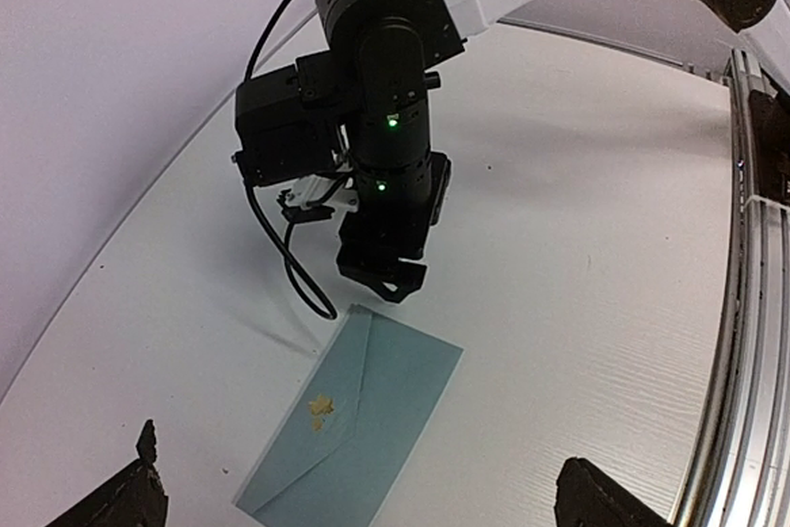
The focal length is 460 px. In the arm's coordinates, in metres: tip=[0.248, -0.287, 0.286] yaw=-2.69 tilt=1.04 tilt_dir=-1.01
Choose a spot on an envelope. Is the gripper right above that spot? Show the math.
Envelope: at (324, 478)
Going straight down, the gripper lands at: (430, 517)
Gap right in the picture ≈ -0.087 m
Gap up in the picture ≈ 0.036 m
Picture right, in the arm's axes = (cos(yaw), sin(yaw)) = (cos(-2.69), sin(-2.69)) = (-0.900, -0.436)
Picture up, in the arm's axes = (-sin(yaw), cos(yaw)) = (0.436, -0.900)
Move = gap right × picture right + gap up × picture up = -0.087 × (-0.900, -0.436) + 0.036 × (0.436, -0.900) = (0.094, 0.006) m
Target = tip + move = (0.248, -0.287) + (0.094, 0.006) = (0.342, -0.281) m
Length of the move = √(0.094² + 0.006²) = 0.094 m
Lined up (within 0.02 m)? 0.094 ≥ 0.02, so no
